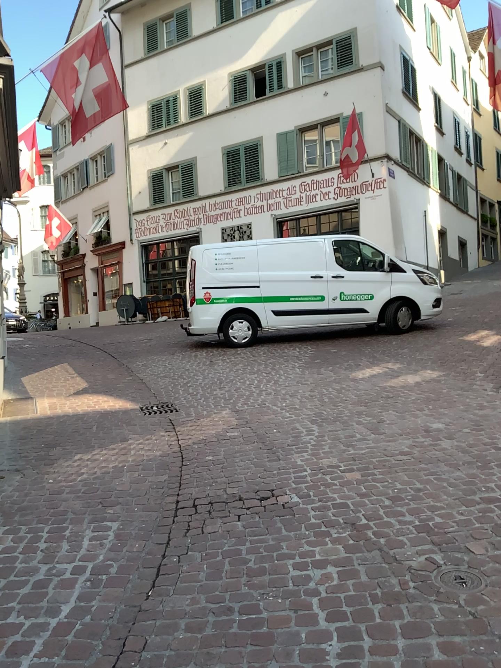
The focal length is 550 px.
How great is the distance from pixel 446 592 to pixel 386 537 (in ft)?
1.61

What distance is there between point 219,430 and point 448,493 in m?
2.12

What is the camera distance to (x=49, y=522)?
309 centimetres

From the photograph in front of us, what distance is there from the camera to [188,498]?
333cm

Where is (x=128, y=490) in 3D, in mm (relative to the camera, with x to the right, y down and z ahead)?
(-781, 1001, 3490)

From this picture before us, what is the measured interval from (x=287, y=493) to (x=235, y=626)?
1.24 m

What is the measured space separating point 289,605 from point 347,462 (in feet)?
5.30

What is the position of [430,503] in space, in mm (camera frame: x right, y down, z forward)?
(960, 920, 2965)

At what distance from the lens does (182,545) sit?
2.76 meters

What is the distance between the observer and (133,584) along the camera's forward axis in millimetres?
2445

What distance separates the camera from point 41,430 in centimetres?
471

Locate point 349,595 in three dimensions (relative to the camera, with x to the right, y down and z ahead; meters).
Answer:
(0.39, 1.05, 2.22)

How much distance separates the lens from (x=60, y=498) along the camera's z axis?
11.1ft

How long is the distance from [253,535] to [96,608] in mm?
839

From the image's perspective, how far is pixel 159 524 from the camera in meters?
3.01

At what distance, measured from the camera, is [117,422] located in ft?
16.3

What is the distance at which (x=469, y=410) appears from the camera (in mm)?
4637
